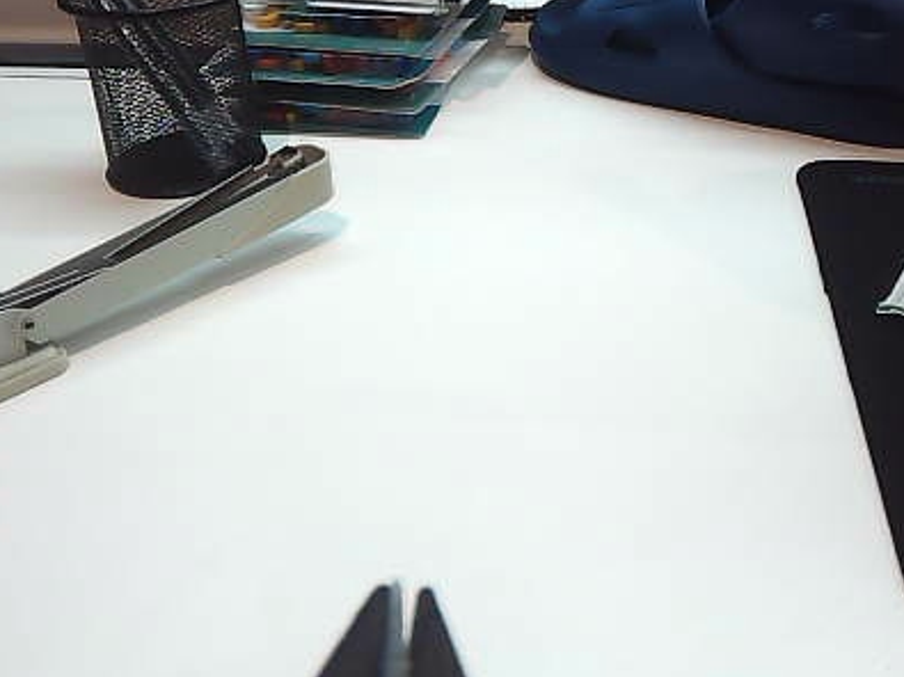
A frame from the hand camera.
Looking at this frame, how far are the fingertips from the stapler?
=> Looks like 343 millimeters.
